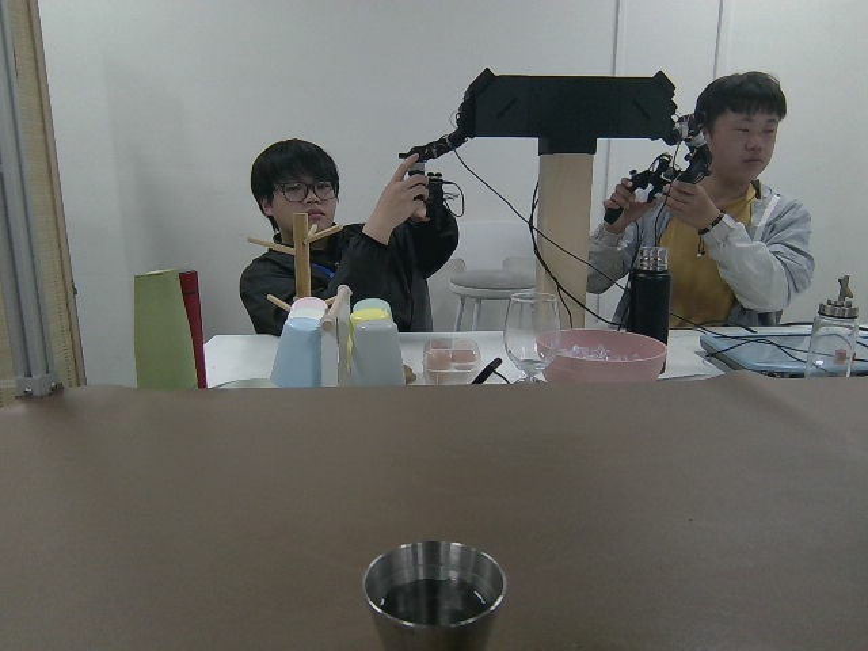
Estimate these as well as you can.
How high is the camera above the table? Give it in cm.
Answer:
Approx. 24.9 centimeters.
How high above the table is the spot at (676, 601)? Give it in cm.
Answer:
Approx. 0.0 centimeters.
